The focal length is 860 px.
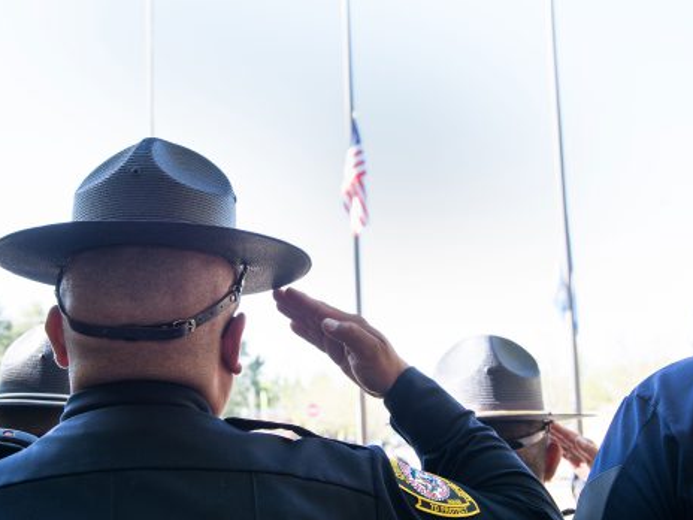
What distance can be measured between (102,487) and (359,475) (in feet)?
1.51

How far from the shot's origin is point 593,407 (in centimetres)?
6053

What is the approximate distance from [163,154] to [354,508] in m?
0.84

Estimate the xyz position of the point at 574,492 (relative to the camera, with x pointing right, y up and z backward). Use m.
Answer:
(1.34, -1.36, -5.09)

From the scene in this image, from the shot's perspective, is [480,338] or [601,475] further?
[480,338]

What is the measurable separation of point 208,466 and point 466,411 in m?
0.56

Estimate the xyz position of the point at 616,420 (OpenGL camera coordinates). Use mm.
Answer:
(462, -276, -1490)

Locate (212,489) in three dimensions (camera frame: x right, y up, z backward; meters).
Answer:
(-0.22, -0.39, -1.44)

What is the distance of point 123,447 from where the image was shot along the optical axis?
1.45 meters

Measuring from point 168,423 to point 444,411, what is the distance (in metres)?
0.57

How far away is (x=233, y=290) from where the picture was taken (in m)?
1.70

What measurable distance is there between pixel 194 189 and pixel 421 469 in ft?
2.42

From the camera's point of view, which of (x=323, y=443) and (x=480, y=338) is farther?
(x=480, y=338)

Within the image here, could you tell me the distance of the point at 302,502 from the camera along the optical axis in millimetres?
1488

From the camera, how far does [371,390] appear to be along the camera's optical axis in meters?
1.87

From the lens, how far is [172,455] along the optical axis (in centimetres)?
146

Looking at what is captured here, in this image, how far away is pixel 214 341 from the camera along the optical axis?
5.33ft

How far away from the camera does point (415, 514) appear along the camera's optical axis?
1.54 m

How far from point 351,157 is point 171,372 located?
13.1 metres

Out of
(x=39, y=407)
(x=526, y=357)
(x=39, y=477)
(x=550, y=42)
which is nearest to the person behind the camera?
(x=39, y=477)

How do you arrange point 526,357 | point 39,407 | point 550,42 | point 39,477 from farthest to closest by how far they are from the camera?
point 550,42 > point 526,357 > point 39,407 > point 39,477

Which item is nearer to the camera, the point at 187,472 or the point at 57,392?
the point at 187,472

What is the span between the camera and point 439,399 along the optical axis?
1757 mm
